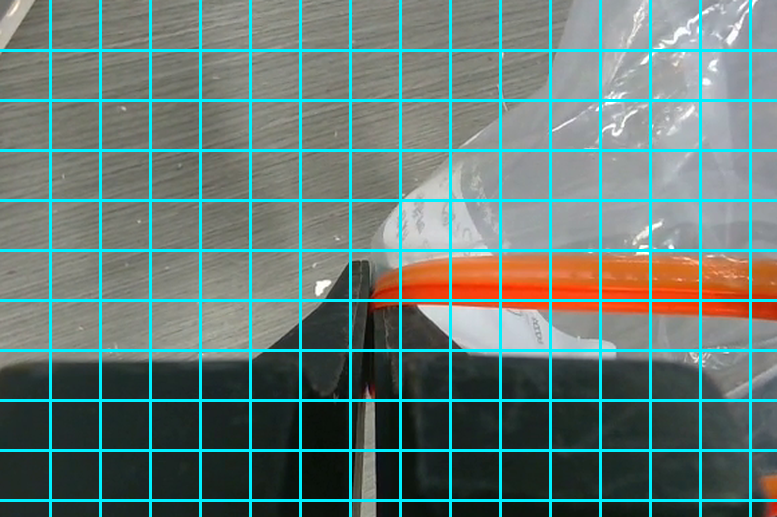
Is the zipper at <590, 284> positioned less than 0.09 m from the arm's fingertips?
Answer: yes
